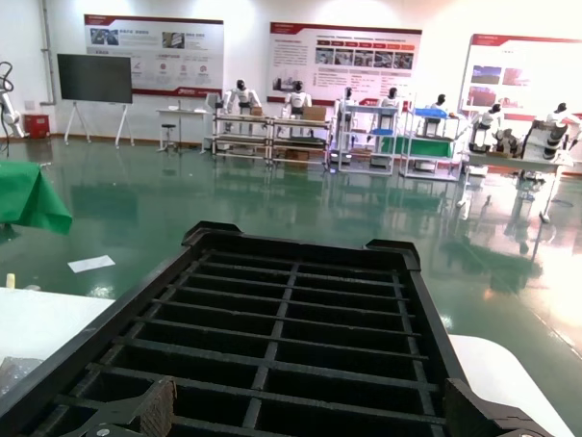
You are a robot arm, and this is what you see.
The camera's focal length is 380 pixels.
[INFO] camera range to the slotted tray located at (294, 321) (centimeters): 41
[INFO] proximity winner the spot at (477, 122) vs the spot at (199, 45): spot at (477, 122)
[INFO] viewer distance to the spot at (572, 236) (centimeters): 433
